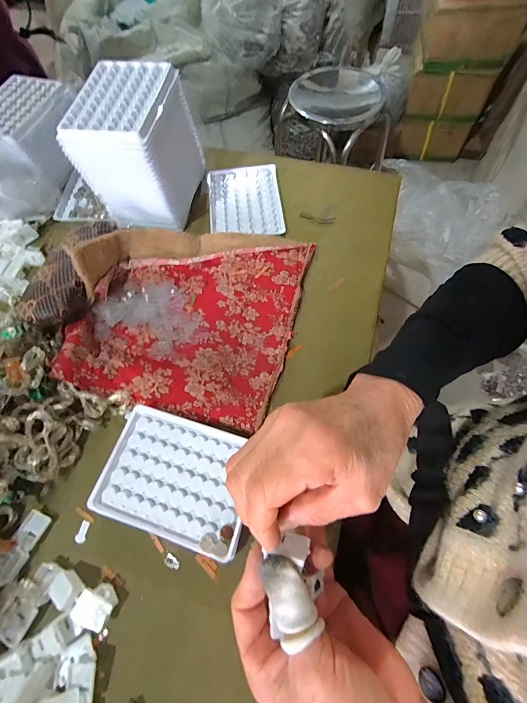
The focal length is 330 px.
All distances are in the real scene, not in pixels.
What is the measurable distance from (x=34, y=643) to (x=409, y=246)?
1441 mm

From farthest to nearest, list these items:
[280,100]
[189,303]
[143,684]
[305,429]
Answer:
1. [280,100]
2. [189,303]
3. [143,684]
4. [305,429]

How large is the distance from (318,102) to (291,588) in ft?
3.787

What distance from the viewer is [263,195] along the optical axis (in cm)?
45.2

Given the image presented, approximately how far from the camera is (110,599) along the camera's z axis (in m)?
0.265

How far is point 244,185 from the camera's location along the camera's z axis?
18.07 inches

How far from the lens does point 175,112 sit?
15.03 inches

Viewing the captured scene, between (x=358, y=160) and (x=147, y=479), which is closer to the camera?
(x=147, y=479)

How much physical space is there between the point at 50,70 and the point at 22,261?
2064 millimetres

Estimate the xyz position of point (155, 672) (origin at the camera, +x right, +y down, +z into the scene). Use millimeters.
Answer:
(-82, 244, 251)

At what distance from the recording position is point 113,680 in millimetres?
251

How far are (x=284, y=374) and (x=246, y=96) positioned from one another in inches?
57.45

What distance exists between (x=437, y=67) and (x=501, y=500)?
1.653 m

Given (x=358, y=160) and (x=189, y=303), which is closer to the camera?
(x=189, y=303)

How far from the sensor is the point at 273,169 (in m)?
0.464

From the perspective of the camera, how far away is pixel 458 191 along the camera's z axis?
129.0 centimetres

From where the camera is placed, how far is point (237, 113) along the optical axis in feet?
4.476

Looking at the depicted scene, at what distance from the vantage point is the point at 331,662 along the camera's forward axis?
0.566 ft

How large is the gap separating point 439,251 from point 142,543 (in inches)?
48.81

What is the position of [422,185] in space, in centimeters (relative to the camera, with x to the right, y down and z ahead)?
(63.3, -65.9, 131.2)

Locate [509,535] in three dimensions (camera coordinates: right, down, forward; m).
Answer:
(0.146, 0.110, 0.196)

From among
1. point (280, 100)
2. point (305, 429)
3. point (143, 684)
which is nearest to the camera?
point (305, 429)

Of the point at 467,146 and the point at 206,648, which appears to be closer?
the point at 206,648
